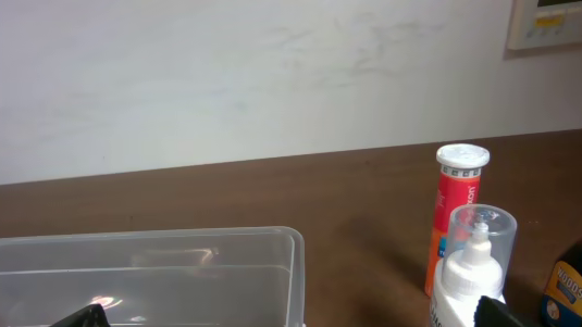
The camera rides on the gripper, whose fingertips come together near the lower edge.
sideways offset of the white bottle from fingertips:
Right 10.1 cm.
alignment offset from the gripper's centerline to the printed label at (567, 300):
Right 20.3 cm, then down 9.9 cm.
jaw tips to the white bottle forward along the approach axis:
7.9 cm.
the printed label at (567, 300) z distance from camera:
24.5 cm.
